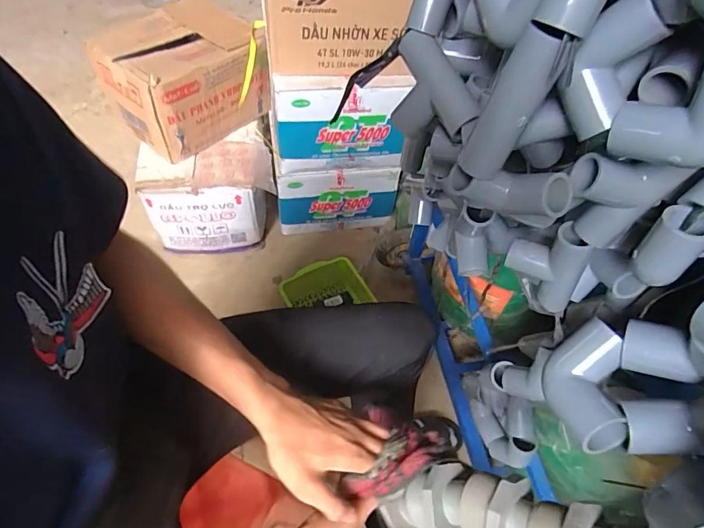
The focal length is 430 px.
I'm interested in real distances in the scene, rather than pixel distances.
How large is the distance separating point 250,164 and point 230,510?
0.884 meters

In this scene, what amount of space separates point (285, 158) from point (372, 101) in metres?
0.266

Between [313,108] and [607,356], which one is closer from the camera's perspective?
[607,356]

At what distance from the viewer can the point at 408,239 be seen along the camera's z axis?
3.955ft

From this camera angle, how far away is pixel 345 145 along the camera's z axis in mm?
1115

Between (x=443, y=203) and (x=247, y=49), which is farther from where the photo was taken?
(x=247, y=49)

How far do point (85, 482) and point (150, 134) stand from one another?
1.000 meters

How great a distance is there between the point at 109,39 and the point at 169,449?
105.0 centimetres

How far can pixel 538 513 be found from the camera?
0.359 meters

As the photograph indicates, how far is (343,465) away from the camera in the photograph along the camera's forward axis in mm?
429

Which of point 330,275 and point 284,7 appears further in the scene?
point 330,275

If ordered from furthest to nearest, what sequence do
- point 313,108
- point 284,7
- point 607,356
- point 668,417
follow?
point 313,108 → point 284,7 → point 607,356 → point 668,417

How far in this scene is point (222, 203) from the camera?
1148 mm

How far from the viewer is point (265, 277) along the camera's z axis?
1.283 m

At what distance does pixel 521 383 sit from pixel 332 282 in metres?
0.728

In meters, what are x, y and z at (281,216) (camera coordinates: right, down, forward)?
(-0.209, -0.140, 1.286)

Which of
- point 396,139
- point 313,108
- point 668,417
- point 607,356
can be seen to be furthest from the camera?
point 396,139

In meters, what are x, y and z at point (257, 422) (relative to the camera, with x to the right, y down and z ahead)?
(-0.095, 0.158, 0.425)

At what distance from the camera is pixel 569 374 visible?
35.8 cm

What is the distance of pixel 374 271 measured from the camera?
4.348ft

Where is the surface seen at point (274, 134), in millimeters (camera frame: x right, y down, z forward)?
(-192, -320, 1079)

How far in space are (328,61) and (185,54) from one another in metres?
0.362

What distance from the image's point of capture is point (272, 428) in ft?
1.385
